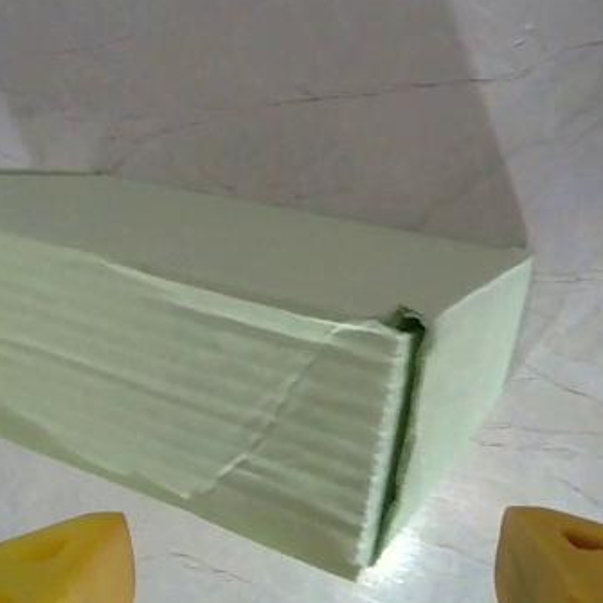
Operator: Robot, how far forward along the tool axis is the paper box near [148, 353] from your fingertips? Use cm. Round it. Spell it out.
Robot: three centimetres
Operator: Which way, and how far, should the hand shift sideways to be centered on the paper box near [148, 353]? Use cm. Round it. Spell it out.
Robot: three centimetres to the left
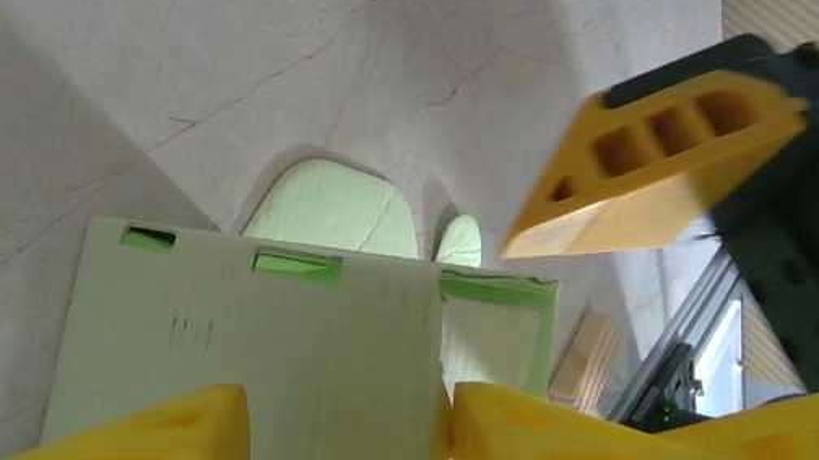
Operator: Robot, how far forward along the tool axis is the paper box near [319, 355] from your fingertips? Use cm. Round it. Spell it out.
Robot: one centimetre
